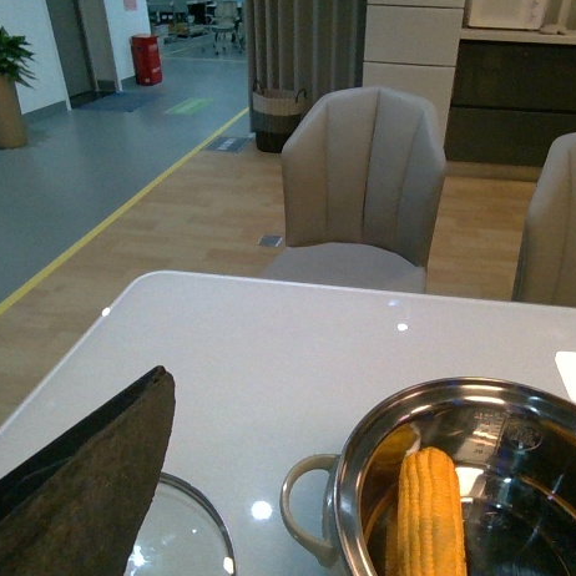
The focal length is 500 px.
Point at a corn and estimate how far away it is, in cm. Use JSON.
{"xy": [429, 519], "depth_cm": 34.0}
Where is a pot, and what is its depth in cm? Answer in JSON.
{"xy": [350, 456], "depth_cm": 35.1}
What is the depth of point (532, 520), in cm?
40.5
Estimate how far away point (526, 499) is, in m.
0.408
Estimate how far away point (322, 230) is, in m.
1.613
